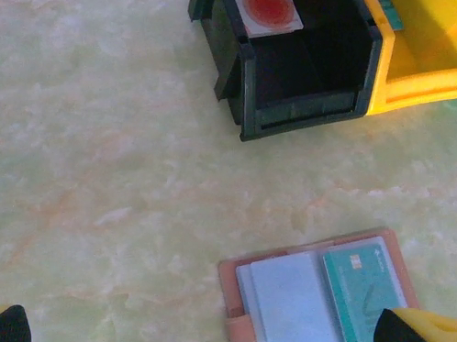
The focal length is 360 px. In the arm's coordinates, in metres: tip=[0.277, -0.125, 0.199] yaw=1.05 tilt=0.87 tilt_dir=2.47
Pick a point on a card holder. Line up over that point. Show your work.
Card holder: pixel (239, 323)
Spot straight below the gripper: (159, 314)
Error right in the image ≈ 0.059 m
Error up in the image ≈ -0.006 m
Image right, in the arm's axes = (cos(yaw), sin(yaw)) = (cos(1.05), sin(1.05)) = (0.498, 0.867)
Image up, in the arm's axes = (-sin(yaw), cos(yaw)) = (-0.867, 0.498)
Move = error right · image right + error up · image up = 0.059 · (0.498, 0.867) + (-0.006) · (-0.867, 0.498) = (0.035, 0.048) m
Goal = tip + move = (0.277, -0.125) + (0.035, 0.048) = (0.312, -0.077) m
Distance to move = √(0.035² + 0.048²) = 0.059 m
Lined up already (within 0.02 m)? 0.059 ≥ 0.02, so no
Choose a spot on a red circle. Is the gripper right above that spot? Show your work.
Red circle: pixel (268, 6)
Spot straight below the gripper: (159, 314)
Error right in the image ≈ 0.094 m
Error up in the image ≈ 0.291 m
Image right, in the arm's axes = (cos(yaw), sin(yaw)) = (cos(1.05), sin(1.05)) = (0.498, 0.867)
Image up, in the arm's axes = (-sin(yaw), cos(yaw)) = (-0.867, 0.498)
Move = error right · image right + error up · image up = 0.094 · (0.498, 0.867) + 0.291 · (-0.867, 0.498) = (-0.205, 0.226) m
Goal = tip + move = (0.277, -0.125) + (-0.205, 0.226) = (0.072, 0.101) m
Distance to move = √((-0.205)² + 0.226²) = 0.305 m
Lined up (within 0.02 m)? 0.305 ≥ 0.02, so no
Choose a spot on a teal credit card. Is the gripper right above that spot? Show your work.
Teal credit card: pixel (362, 275)
Spot straight below the gripper: (159, 314)
Error right in the image ≈ 0.162 m
Error up in the image ≈ 0.032 m
Image right, in the arm's axes = (cos(yaw), sin(yaw)) = (cos(1.05), sin(1.05)) = (0.498, 0.867)
Image up, in the arm's axes = (-sin(yaw), cos(yaw)) = (-0.867, 0.498)
Move = error right · image right + error up · image up = 0.162 · (0.498, 0.867) + 0.032 · (-0.867, 0.498) = (0.053, 0.156) m
Goal = tip + move = (0.277, -0.125) + (0.053, 0.156) = (0.330, 0.031) m
Distance to move = √(0.053² + 0.156²) = 0.165 m
Lined up (within 0.02 m)? 0.165 ≥ 0.02, so no
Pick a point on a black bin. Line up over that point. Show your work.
Black bin: pixel (309, 76)
Spot straight below the gripper: (159, 314)
Error right in the image ≈ 0.135 m
Error up in the image ≈ 0.221 m
Image right, in the arm's axes = (cos(yaw), sin(yaw)) = (cos(1.05), sin(1.05)) = (0.498, 0.867)
Image up, in the arm's axes = (-sin(yaw), cos(yaw)) = (-0.867, 0.498)
Move = error right · image right + error up · image up = 0.135 · (0.498, 0.867) + 0.221 · (-0.867, 0.498) = (-0.124, 0.227) m
Goal = tip + move = (0.277, -0.125) + (-0.124, 0.227) = (0.153, 0.102) m
Distance to move = √((-0.124)² + 0.227²) = 0.259 m
Lined up already (within 0.02 m)? 0.259 ≥ 0.02, so no
